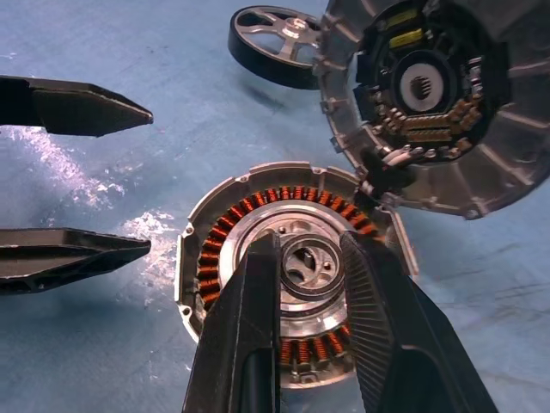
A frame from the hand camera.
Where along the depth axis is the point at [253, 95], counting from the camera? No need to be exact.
9 inches
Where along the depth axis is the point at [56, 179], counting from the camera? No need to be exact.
8 inches
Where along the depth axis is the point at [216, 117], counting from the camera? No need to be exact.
9 inches
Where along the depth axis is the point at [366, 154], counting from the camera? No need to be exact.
6 inches
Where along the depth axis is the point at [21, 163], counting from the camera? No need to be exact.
8 inches
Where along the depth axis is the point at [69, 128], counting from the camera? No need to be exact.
7 inches
